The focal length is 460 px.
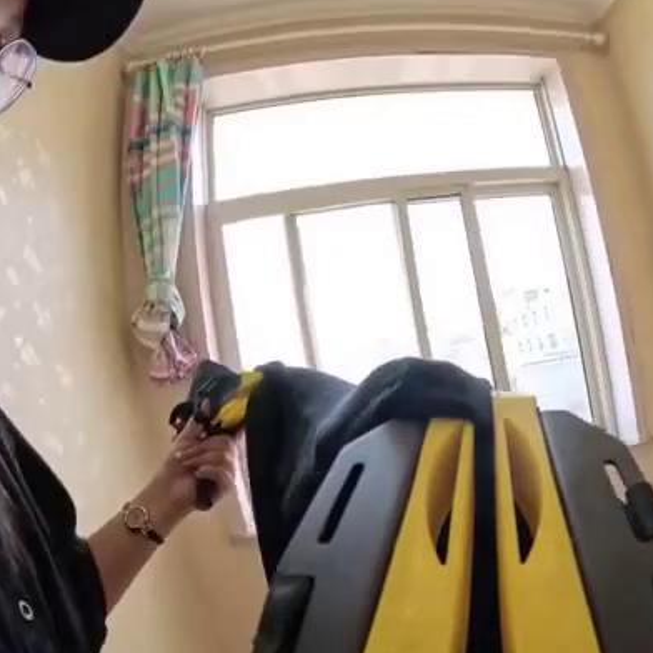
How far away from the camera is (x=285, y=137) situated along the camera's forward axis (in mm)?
2249

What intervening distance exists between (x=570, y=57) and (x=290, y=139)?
4.847ft

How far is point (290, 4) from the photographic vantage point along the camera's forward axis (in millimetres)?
1958

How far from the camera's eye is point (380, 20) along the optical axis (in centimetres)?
199.6

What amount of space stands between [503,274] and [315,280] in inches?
34.45

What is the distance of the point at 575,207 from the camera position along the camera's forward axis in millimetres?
2056

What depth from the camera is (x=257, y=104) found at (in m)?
2.273

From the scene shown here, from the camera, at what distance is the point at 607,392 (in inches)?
75.10

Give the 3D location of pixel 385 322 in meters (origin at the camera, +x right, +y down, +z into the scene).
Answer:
(0.256, -0.021, 2.043)

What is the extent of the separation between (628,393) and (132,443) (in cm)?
209.1

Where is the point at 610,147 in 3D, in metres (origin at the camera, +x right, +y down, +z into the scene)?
(1.313, -0.945, 1.925)

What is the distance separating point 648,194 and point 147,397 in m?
2.423

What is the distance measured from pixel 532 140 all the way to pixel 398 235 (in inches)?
36.24

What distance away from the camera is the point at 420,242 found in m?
2.107

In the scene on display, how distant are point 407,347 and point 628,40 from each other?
1.914 m

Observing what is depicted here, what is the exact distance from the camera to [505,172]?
6.985ft

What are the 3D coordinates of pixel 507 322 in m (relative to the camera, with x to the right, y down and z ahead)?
(0.830, -0.035, 2.050)

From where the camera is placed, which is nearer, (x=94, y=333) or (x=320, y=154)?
(x=94, y=333)

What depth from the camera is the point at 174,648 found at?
56.13 inches
